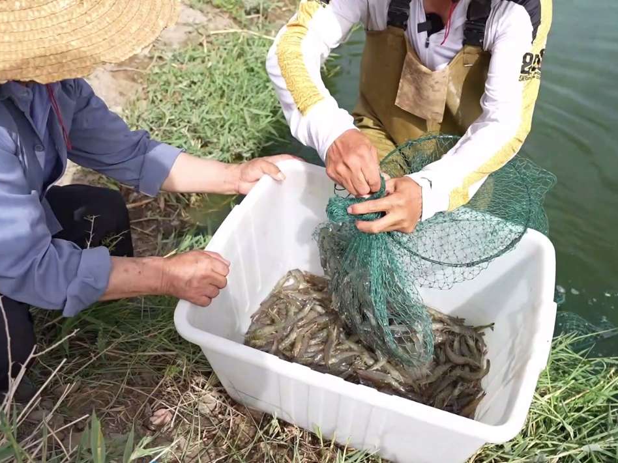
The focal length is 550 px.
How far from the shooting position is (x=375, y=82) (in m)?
3.11

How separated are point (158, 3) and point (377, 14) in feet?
4.48

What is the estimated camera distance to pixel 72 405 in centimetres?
236

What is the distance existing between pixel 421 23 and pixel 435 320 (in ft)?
4.77

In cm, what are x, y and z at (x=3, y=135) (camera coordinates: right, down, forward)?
(-98, -31, 181)

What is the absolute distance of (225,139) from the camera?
3890 millimetres

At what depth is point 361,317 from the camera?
2.42 metres

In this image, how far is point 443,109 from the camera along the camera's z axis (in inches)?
113

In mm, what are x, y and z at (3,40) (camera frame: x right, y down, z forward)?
(-836, -525, 1544)

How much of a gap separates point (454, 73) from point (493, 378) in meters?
1.46

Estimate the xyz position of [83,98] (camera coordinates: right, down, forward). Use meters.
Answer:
(-1.00, -0.59, 2.49)

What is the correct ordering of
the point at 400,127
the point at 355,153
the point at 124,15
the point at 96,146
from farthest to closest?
the point at 400,127
the point at 96,146
the point at 355,153
the point at 124,15

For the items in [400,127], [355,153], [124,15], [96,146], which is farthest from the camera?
[400,127]

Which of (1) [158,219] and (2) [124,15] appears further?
(1) [158,219]

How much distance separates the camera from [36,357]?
245cm

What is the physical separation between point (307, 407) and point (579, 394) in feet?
4.23

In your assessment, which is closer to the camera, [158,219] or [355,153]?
[355,153]

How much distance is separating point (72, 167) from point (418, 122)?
7.36ft

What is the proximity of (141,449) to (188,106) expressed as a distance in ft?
9.10

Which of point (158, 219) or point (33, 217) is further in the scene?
point (158, 219)

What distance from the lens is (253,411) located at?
8.02ft

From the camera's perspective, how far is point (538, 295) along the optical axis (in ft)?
7.03

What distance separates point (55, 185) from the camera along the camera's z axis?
9.43 feet
